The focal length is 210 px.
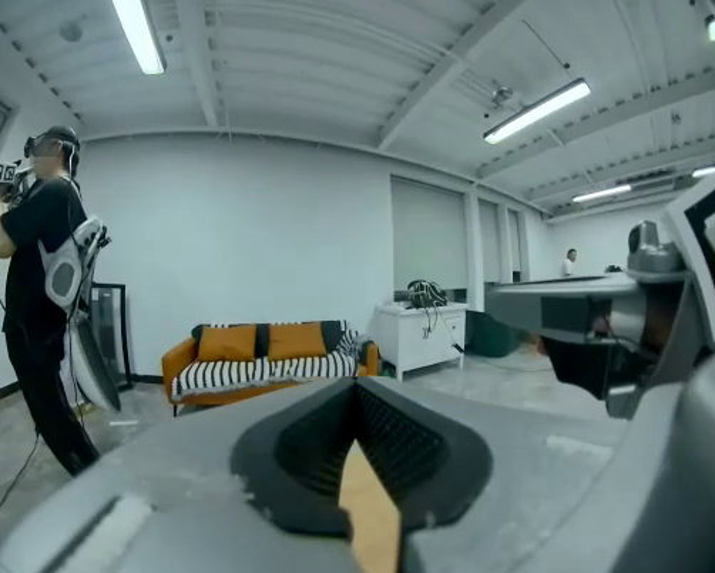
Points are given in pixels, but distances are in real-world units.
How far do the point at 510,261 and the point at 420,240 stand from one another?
1.872 m

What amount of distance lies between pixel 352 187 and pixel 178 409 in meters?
2.730

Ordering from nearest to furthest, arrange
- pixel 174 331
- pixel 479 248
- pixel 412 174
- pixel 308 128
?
pixel 174 331 < pixel 308 128 < pixel 412 174 < pixel 479 248

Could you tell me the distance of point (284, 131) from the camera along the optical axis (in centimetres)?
180.5

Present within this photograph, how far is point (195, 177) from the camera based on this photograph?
5.377 ft

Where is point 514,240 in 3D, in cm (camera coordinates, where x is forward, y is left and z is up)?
(347.6, -295.4, 81.7)

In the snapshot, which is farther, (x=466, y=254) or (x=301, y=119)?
(x=466, y=254)

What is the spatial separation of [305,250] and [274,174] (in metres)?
0.867

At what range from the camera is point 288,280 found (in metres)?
2.047

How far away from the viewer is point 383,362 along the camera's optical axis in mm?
2308

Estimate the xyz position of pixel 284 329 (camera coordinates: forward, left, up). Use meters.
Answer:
(1.913, 0.674, -0.410)

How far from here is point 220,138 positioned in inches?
66.62

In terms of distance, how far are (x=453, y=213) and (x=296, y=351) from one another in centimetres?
280.0

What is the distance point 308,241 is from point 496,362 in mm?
2589

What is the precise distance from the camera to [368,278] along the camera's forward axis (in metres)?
2.367

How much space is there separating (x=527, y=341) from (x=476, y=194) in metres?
2.422

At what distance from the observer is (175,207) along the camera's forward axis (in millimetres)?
1587

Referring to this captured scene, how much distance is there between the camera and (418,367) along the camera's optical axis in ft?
6.940

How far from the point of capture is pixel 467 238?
3.042 m

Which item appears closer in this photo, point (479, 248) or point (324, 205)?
point (324, 205)

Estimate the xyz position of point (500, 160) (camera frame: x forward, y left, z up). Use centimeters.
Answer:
(242.7, -204.8, 173.6)

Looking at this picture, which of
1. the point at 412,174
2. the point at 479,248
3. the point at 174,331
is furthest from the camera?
the point at 479,248

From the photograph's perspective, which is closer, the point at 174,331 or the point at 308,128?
the point at 174,331
